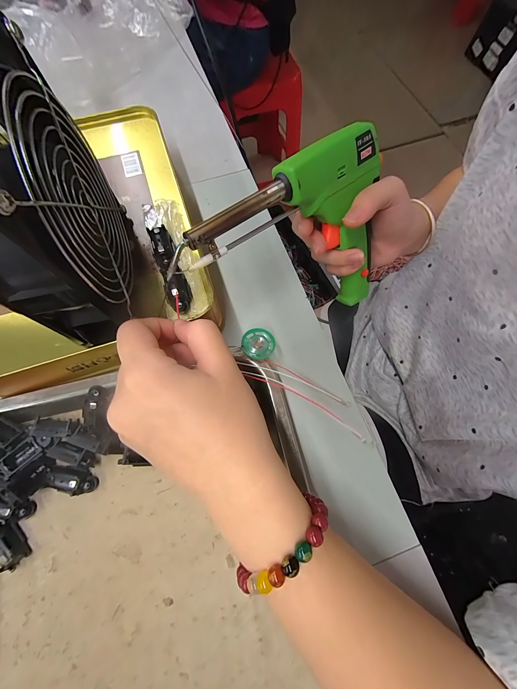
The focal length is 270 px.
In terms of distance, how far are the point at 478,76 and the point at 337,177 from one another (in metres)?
2.32

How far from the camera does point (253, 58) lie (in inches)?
28.55

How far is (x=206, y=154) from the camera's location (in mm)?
323

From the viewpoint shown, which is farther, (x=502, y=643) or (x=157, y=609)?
(x=157, y=609)

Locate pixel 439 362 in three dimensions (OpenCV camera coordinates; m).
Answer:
(0.198, 0.020, 0.296)

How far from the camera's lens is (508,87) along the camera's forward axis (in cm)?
22.5

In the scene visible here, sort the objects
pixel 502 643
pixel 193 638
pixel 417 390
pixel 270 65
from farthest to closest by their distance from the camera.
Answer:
pixel 270 65
pixel 417 390
pixel 193 638
pixel 502 643

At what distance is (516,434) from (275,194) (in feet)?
0.81

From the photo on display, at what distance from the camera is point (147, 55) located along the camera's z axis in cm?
36.4

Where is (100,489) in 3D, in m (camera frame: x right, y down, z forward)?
(-0.123, 0.112, 0.210)

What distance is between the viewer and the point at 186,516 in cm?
20.3

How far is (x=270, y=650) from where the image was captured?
17.7 centimetres

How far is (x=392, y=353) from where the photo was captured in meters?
0.34

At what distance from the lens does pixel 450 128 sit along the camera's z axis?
1400 millimetres

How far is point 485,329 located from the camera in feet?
0.73

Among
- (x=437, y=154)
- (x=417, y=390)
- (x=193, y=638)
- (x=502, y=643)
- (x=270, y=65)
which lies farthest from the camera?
(x=437, y=154)

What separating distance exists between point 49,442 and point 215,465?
16.5 cm

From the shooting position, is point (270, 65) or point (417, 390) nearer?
point (417, 390)

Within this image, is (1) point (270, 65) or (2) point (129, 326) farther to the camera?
(1) point (270, 65)

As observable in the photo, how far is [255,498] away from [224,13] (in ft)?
3.17

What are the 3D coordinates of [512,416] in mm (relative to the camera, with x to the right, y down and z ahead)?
(198, 56, 211)

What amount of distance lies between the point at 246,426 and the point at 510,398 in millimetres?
218

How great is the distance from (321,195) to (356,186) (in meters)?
0.04
